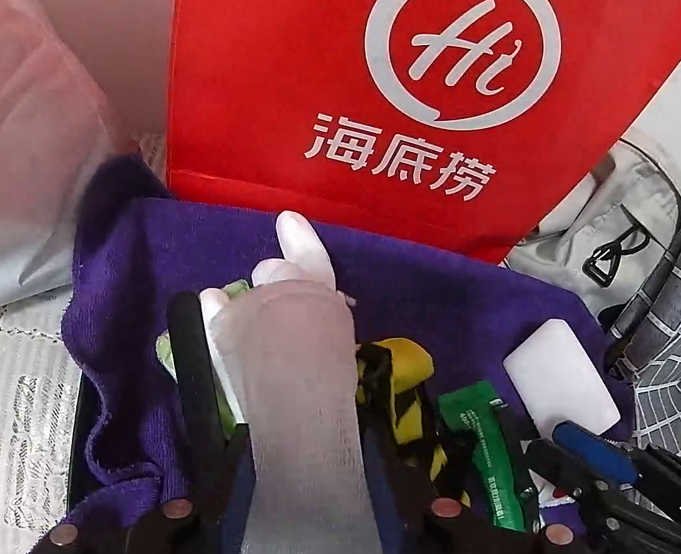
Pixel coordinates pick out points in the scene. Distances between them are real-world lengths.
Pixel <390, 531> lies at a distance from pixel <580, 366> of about 19.0 cm.
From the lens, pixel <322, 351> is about 12.9 cm away.
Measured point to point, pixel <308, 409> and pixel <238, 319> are 4.5 cm apart.
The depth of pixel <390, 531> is 7.4 cm.
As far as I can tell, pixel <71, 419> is 14.1 cm from the camera.
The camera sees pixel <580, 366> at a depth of 20.3 cm.
